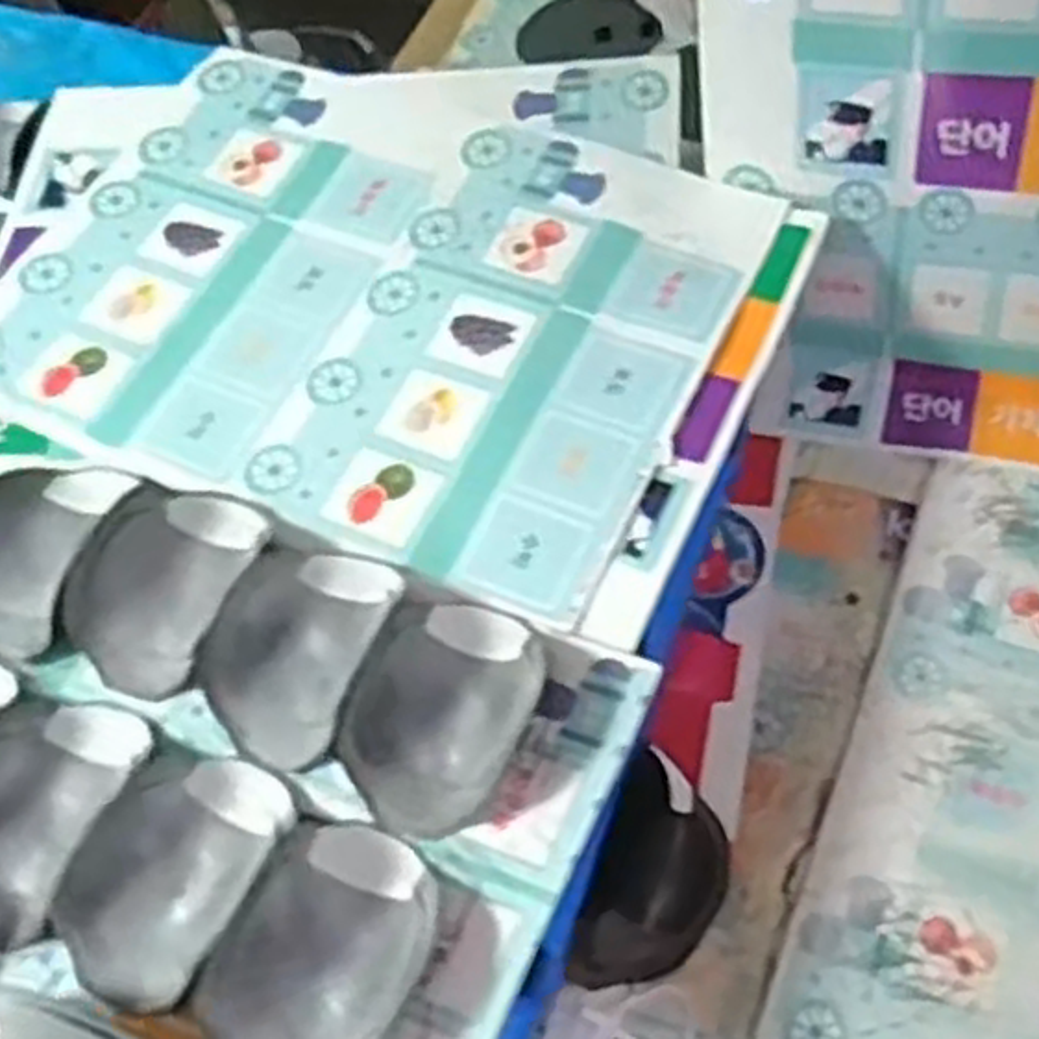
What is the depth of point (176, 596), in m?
0.75
